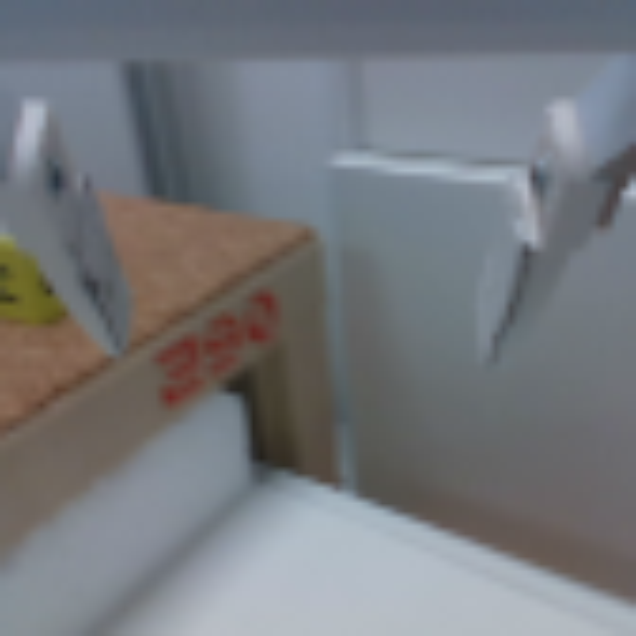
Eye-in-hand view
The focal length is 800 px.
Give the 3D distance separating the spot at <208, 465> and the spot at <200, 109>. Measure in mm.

712 mm

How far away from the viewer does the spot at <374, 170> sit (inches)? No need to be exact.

17 in

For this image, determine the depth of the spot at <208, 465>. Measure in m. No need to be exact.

0.37 m

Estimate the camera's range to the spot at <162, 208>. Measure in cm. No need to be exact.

45 cm

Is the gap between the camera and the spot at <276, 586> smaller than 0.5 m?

Yes

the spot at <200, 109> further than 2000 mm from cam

No

